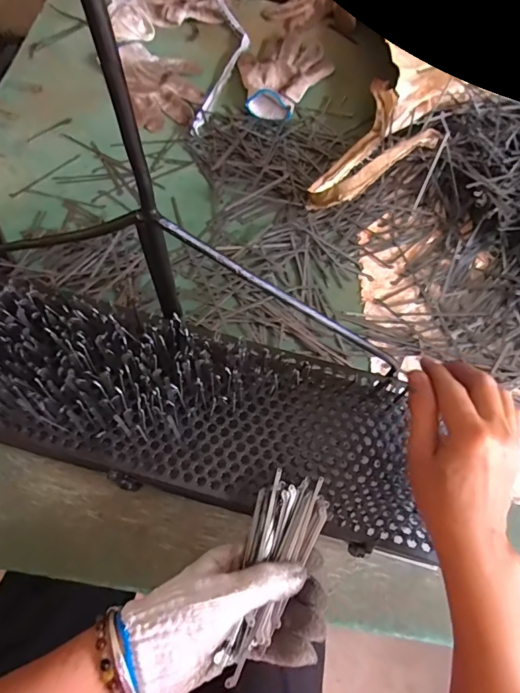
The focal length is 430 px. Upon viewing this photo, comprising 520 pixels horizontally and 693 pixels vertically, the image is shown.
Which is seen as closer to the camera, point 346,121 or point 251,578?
point 251,578

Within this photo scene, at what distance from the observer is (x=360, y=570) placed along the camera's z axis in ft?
1.35

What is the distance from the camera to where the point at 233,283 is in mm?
529

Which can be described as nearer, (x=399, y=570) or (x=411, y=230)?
(x=399, y=570)

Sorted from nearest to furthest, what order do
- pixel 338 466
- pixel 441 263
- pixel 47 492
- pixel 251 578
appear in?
1. pixel 251 578
2. pixel 338 466
3. pixel 47 492
4. pixel 441 263

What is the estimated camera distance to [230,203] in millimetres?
580

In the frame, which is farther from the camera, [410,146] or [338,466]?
[410,146]

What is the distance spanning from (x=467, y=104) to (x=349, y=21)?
0.28 metres

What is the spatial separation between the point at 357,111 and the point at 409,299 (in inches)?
12.62

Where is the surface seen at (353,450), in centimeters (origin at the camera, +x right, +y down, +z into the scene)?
(8.4, 9.3, 38.7)

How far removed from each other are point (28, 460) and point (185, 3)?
762 mm

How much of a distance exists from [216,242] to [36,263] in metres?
0.23

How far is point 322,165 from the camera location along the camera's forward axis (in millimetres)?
615

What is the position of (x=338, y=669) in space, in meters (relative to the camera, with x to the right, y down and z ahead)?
(0.161, 0.659, 0.882)

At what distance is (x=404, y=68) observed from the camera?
0.65 m

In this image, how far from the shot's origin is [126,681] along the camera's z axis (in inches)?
10.57

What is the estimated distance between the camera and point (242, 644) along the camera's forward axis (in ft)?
0.99

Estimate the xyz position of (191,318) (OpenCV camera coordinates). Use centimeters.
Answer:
(-8.0, -3.3, 50.8)

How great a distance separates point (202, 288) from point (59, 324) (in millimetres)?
204

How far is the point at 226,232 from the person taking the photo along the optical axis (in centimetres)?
56.2

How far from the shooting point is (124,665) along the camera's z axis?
27.0 cm

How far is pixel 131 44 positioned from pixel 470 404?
729mm

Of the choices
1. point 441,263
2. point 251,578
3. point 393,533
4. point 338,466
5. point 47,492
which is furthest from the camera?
point 441,263
